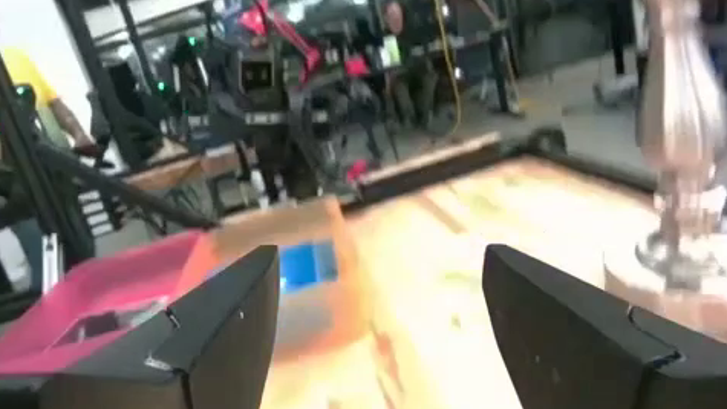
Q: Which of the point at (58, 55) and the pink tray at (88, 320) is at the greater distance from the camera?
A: the point at (58, 55)
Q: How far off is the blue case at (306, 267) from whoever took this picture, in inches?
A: 22.3 in
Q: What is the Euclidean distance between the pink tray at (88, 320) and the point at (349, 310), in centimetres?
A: 33.0 cm
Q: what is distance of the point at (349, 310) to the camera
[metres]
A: 0.465 m
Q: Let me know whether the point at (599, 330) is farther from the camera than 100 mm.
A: no
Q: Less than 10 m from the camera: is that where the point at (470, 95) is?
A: yes
